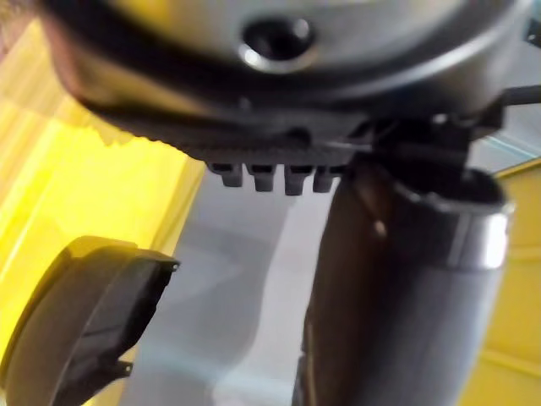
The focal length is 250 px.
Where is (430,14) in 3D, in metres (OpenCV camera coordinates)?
(0.023, -0.031, 0.038)

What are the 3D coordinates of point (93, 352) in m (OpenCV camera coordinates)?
(-0.187, 0.132, 0.251)

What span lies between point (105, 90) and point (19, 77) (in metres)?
0.155

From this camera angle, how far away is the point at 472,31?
0.039 metres

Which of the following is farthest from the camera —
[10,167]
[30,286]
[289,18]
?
[30,286]

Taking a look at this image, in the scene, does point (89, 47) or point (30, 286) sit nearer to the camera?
point (89, 47)

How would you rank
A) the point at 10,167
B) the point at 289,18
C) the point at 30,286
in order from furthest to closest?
the point at 30,286
the point at 10,167
the point at 289,18

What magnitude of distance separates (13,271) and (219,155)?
0.540 feet

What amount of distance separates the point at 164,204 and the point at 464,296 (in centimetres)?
43.1

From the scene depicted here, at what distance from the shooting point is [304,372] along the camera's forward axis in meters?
0.080

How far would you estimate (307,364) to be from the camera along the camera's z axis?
0.077 meters

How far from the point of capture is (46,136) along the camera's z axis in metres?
0.141

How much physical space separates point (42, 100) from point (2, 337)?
0.474 feet

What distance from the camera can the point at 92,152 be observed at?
0.627 feet

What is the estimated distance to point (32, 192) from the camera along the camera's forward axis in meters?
0.144

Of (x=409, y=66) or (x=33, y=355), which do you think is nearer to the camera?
(x=409, y=66)

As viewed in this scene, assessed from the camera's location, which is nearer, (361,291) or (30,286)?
(361,291)

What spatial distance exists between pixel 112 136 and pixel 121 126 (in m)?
0.199

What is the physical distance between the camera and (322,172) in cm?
9.3

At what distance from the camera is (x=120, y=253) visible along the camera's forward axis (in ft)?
0.764

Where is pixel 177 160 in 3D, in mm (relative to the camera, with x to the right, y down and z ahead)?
(-169, -95, 407)

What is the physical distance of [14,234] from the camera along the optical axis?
0.139 m

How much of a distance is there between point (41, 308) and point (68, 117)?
0.441 feet
